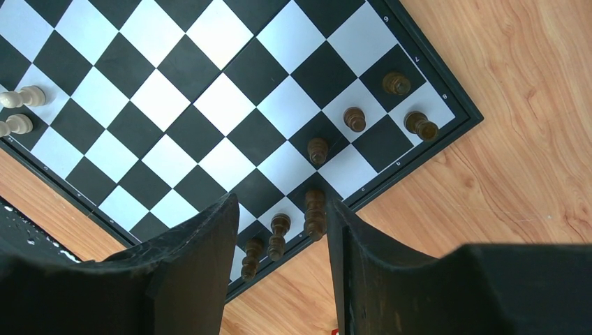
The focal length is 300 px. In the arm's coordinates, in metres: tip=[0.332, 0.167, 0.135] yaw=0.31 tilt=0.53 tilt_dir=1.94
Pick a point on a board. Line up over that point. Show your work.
Board: pixel (174, 98)
Going straight down, the gripper lands at: (291, 146)
Gap right in the picture ≈ -0.092 m
Gap up in the picture ≈ 0.039 m
Picture right, in the arm's axes = (cos(yaw), sin(yaw)) = (cos(0.31), sin(0.31)) = (0.952, 0.305)
Picture up, in the arm's axes = (-sin(yaw), cos(yaw)) = (-0.305, 0.952)
Move = gap right · picture right + gap up · picture up = -0.092 · (0.952, 0.305) + 0.039 · (-0.305, 0.952) = (-0.099, 0.009) m
New position = tip + move = (0.332, 0.167) + (-0.099, 0.009) = (0.233, 0.176) m
Distance to move = √((-0.099)² + 0.009²) = 0.099 m
Lined up before the move (within 0.02 m)? 0.099 ≥ 0.02, so no
